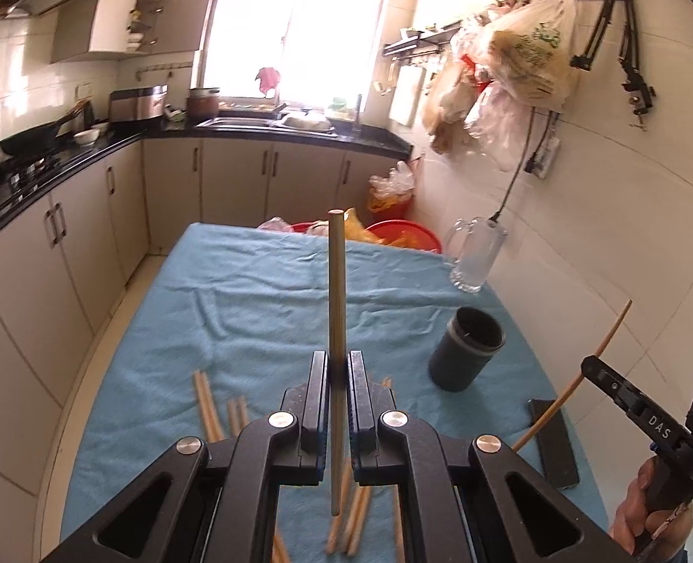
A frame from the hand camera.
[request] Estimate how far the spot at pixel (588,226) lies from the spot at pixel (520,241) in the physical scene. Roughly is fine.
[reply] roughly 23 centimetres
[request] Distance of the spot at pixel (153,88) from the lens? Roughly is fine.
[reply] roughly 107 centimetres
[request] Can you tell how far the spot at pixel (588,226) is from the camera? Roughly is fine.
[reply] roughly 49 centimetres
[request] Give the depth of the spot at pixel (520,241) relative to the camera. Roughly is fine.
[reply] roughly 71 centimetres
